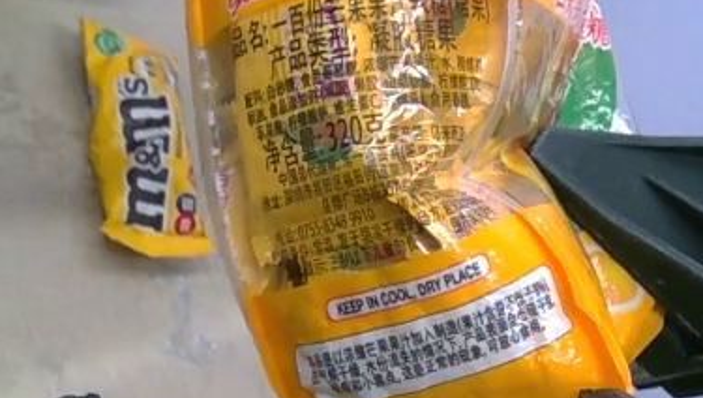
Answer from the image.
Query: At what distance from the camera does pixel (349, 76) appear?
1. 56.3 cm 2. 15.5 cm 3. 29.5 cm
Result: 2.
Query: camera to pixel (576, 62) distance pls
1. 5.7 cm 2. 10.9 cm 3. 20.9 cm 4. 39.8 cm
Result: 3.
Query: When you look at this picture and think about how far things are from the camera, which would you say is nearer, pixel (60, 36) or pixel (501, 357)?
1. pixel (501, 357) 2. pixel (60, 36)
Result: 1.
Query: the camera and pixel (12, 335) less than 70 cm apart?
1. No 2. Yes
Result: 2.
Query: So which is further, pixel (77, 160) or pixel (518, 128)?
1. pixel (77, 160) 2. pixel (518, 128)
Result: 1.
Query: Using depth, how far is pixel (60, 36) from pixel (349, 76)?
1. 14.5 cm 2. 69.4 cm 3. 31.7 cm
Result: 3.
